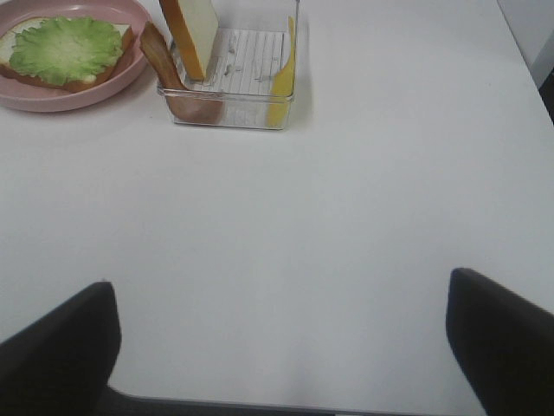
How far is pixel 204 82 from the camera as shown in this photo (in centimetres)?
49.1

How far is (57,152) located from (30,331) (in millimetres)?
379

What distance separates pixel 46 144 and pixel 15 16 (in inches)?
8.17

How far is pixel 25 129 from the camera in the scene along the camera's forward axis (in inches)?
17.38

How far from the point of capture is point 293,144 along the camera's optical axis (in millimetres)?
441

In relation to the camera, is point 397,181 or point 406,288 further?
point 397,181

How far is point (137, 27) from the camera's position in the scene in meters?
0.526

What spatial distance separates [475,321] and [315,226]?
278mm

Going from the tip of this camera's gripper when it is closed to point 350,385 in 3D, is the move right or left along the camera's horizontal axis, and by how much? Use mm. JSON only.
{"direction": "right", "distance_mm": 51}

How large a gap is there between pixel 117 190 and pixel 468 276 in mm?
351

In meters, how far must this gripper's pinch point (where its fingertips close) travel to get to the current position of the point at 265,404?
0.213

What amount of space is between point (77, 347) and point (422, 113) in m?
0.442

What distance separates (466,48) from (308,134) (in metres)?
0.250

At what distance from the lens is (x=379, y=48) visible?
53.7cm

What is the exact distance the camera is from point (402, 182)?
416 millimetres

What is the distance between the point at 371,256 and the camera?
1.208ft

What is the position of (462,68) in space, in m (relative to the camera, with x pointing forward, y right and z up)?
(0.518, 0.220, 0.147)

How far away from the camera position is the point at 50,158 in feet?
1.380

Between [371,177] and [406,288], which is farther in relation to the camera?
[371,177]

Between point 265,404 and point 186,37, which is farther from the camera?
point 186,37

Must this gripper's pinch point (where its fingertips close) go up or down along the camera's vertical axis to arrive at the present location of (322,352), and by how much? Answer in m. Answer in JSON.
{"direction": "down", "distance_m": 0.086}

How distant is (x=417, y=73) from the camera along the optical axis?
20.14 inches

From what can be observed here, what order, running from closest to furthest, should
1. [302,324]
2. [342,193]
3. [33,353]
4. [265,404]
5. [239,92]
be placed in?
[33,353]
[265,404]
[302,324]
[342,193]
[239,92]

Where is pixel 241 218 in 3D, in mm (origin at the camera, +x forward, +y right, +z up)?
(387, -32, -23)

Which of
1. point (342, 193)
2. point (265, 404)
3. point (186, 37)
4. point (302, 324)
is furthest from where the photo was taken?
point (186, 37)

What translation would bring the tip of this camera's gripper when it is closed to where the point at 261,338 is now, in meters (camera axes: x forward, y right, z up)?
(0.205, -0.012, -0.078)

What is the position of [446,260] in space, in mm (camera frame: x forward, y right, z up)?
(368, 143, -57)
